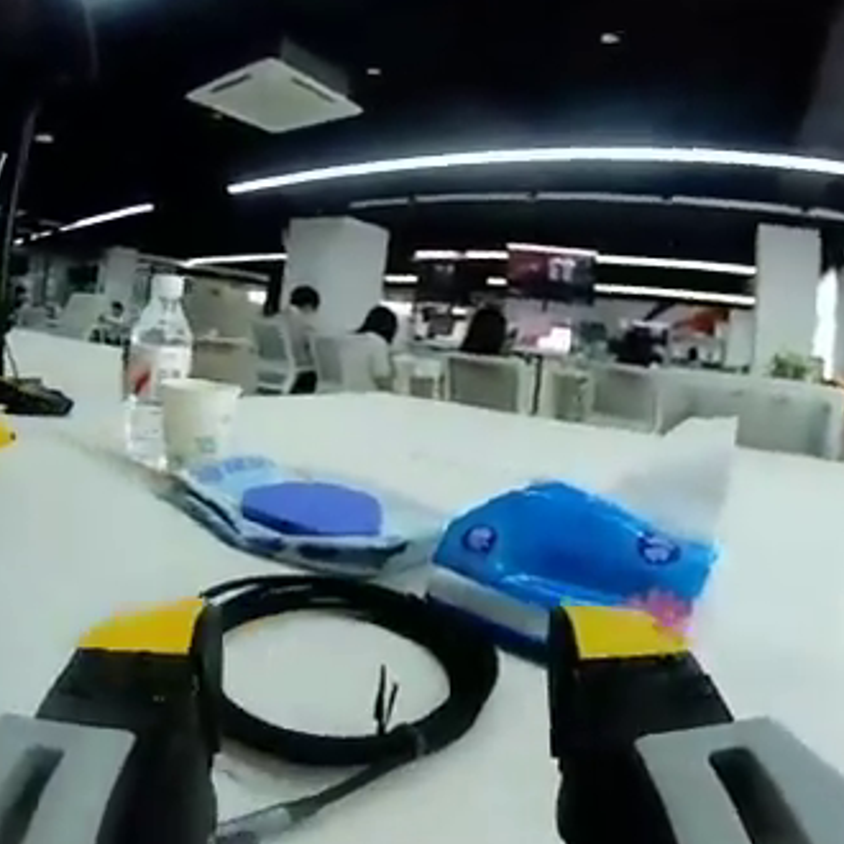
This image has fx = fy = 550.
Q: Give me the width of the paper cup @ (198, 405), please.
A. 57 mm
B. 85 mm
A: A
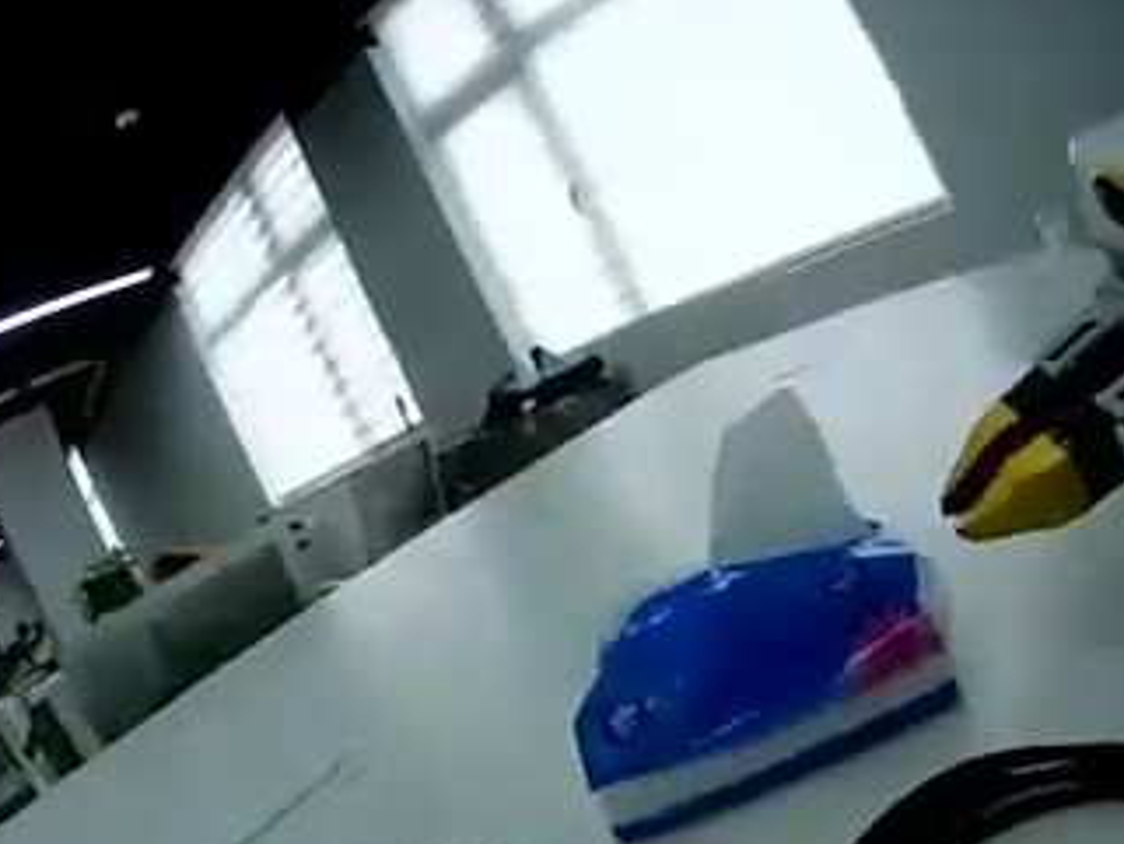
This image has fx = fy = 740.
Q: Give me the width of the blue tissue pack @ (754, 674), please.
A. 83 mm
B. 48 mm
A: A
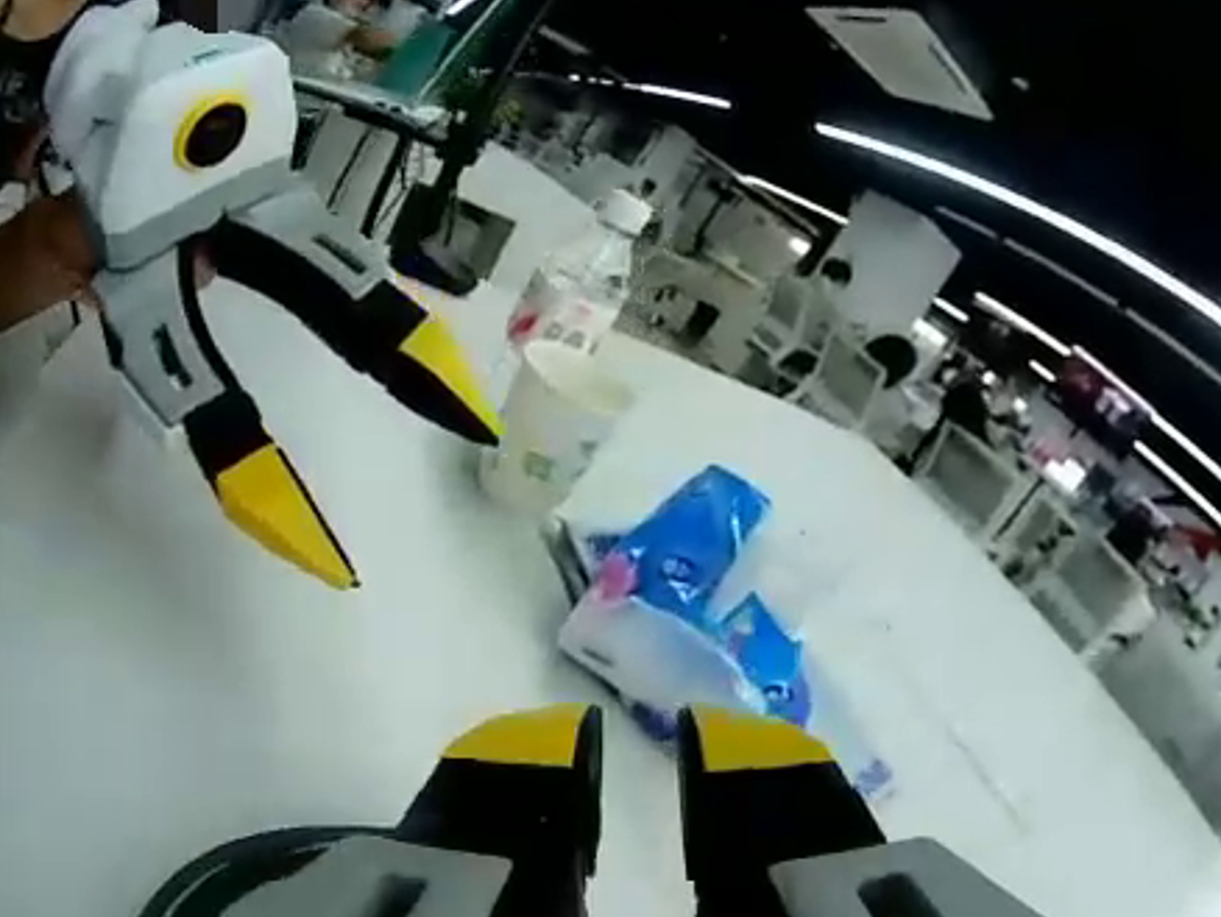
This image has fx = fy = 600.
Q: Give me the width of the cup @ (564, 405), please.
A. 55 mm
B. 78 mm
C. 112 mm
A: A
